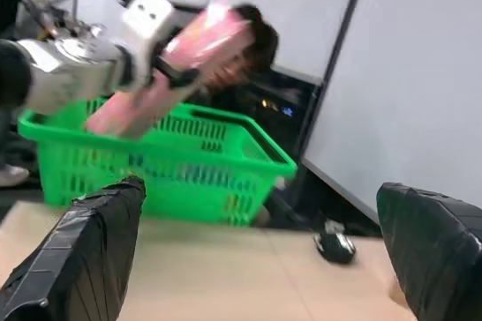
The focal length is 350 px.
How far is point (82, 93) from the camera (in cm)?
35.0
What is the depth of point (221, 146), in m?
0.797
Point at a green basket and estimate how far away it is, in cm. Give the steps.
Position in the image: (208, 167)
Edge pixels: (38, 149), (294, 172)
Size in the image = √((294 - 38)² + (172 - 149)²) = 257 px
Actual size ≈ 38.8 cm
Distance = focal length × actual size / size in the image = 350 × 38.8 / 257 = 52.8 cm
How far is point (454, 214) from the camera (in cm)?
7.2
